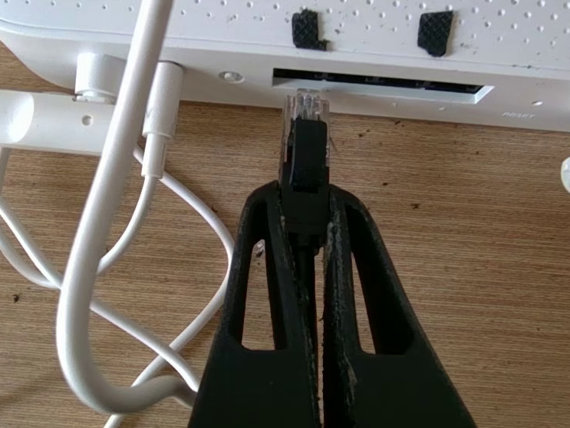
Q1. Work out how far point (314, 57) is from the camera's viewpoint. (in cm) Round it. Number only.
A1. 13

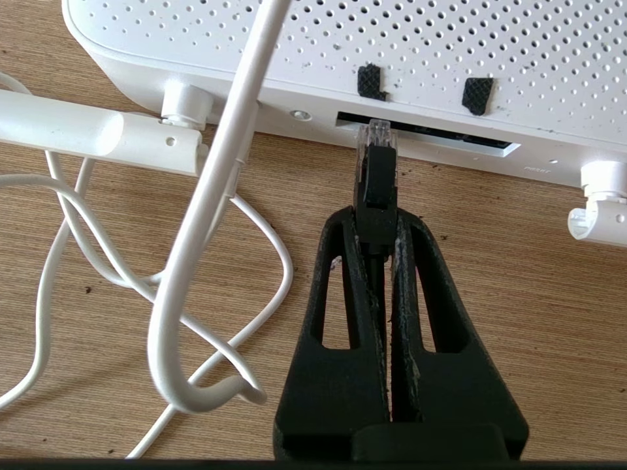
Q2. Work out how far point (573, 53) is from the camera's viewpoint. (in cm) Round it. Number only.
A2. 13

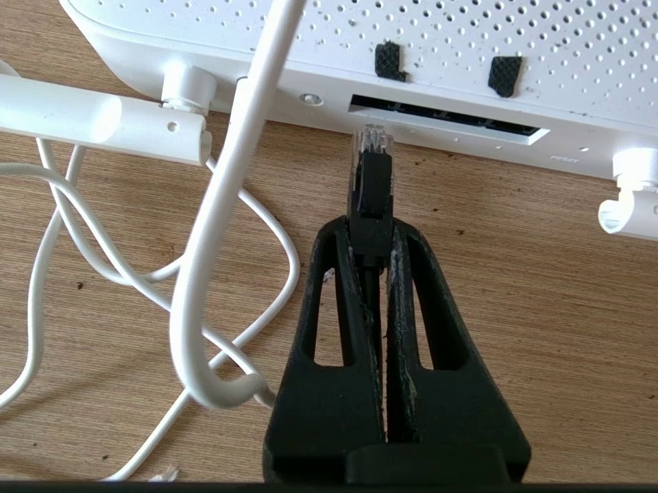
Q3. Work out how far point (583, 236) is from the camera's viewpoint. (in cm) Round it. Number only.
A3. 16

